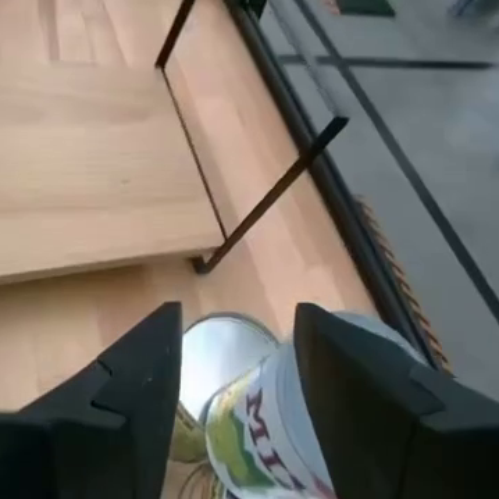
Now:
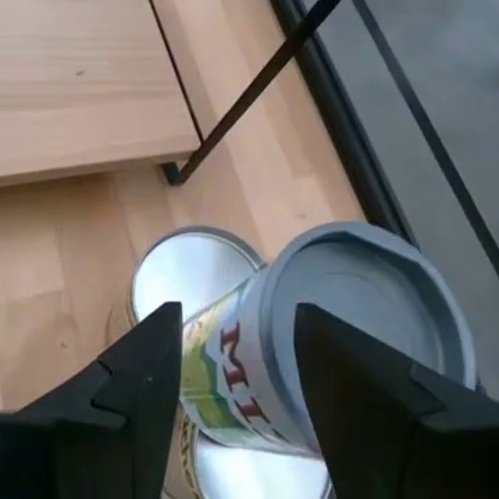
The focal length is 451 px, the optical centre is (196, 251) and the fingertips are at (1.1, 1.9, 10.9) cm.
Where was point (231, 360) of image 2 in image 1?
[255, 419]
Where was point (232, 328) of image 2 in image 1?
[256, 392]
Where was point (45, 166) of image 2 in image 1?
[90, 259]
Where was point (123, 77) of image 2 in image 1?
[158, 186]
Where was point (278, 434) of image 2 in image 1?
[295, 480]
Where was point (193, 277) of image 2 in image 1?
[222, 356]
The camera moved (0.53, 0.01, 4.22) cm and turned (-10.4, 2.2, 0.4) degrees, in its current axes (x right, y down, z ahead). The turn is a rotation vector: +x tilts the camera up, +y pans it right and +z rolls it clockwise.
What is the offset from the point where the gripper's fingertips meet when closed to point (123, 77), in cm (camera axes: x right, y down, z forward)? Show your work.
Same point in image 1: (158, 186)
Lens distortion: small
Without the rotation = (158, 186) rotated by (10.4, -2.2, -0.4) degrees = (138, 99)
Shift in y = 99 - 77 = 22 px
Pixels from centre = 99 - 251 = -152 px
Depth = (focal length * move down - pixels from centre * move ahead) / shift = (451 * 0.01 - (-152) * 4.22) / 22 = (4.51 - (-641.44)) / 22 = 645.95 / 22 = 29.4 cm
Right of the camera = (x - centre x) * depth / focal length = (123 - 196) * 29.4 / 451 = -4.8 cm
Down from the camera = (y - centre y) * depth / focal length = (77 - 251) * 29.4 / 451 = -11.3 cm
Offset = (right, down, depth) - fingertips = (-4.8, -11.3, 29.4) - (1.1, 1.9, 10.9) = (-5.9, -13.2, 18.5) cm
Between the fingers? no
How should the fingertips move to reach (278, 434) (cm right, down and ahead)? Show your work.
Same point in image 1: (295, 480)
Lens distortion: small
Without the rotation = (295, 480) rotated by (10.4, -2.2, -0.4) degrees = (272, 383)
Shift in y = 383 - 434 = -51 px
Pixels from centre = 383 - 251 = 132 px
Depth = (focal length * move down - pixels from centre * move ahead) / shift = (451 * 0.01 - 132 * 4.22) / (-51) = (4.51 - 557.04) / (-51) = -552.53 / (-51) = 10.8 cm
Right of the camera = (x - centre x) * depth / focal length = (278 - 196) * 10.8 / 451 = 2.0 cm
Down from the camera = (y - centre y) * depth / focal length = (434 - 251) * 10.8 / 451 = 4.4 cm
Offset = (right, down, depth) - fingertips = (2.0, 4.4, 10.8) - (1.1, 1.9, 10.9) = (0.9, 2.5, -0.1) cm
Between the fingers? no
